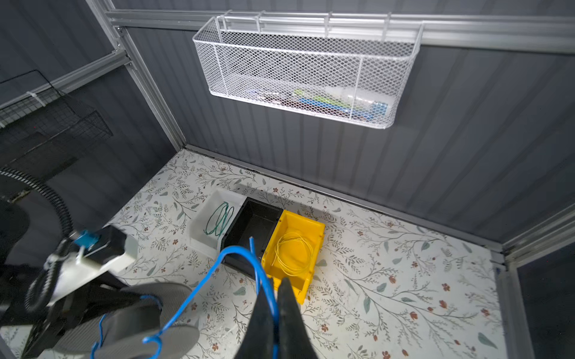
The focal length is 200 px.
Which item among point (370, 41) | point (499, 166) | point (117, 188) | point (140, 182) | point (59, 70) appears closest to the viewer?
point (370, 41)

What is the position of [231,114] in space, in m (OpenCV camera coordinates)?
(-0.155, -0.194, 0.685)

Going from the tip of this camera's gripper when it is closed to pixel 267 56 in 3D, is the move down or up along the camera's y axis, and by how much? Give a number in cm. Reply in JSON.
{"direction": "up", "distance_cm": 24.5}

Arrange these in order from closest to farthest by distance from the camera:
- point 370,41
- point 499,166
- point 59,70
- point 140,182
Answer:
point 370,41 → point 499,166 → point 59,70 → point 140,182

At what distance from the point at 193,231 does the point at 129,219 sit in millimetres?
292

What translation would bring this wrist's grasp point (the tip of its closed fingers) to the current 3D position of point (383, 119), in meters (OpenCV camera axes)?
(0.180, -0.138, 0.243)

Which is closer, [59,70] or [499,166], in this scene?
[499,166]

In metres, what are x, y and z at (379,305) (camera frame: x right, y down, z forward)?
(0.242, 0.289, 0.474)

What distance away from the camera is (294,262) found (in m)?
0.551

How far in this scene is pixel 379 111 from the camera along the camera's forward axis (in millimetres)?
339

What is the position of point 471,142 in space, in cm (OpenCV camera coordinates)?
(39.6, -6.3, 41.0)

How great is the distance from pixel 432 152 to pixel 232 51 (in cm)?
47.5

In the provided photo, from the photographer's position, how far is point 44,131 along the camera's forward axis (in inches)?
21.37

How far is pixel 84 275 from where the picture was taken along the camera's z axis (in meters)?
0.231

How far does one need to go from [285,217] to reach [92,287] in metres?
0.402

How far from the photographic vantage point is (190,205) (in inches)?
28.15

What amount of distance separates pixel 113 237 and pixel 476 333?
68.8 cm

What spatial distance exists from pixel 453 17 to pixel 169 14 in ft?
1.934

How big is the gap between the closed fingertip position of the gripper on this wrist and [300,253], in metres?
0.500

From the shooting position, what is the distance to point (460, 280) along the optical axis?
1.597 feet

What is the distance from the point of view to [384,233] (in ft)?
1.897

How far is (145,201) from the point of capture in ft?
2.459

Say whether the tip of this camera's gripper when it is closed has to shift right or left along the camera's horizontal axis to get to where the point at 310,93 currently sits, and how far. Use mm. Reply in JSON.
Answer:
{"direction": "right", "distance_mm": 67}

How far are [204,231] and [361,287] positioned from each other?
0.467 metres

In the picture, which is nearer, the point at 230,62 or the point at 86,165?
the point at 230,62

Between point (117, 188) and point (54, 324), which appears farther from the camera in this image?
point (117, 188)

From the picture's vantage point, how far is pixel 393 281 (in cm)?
50.2
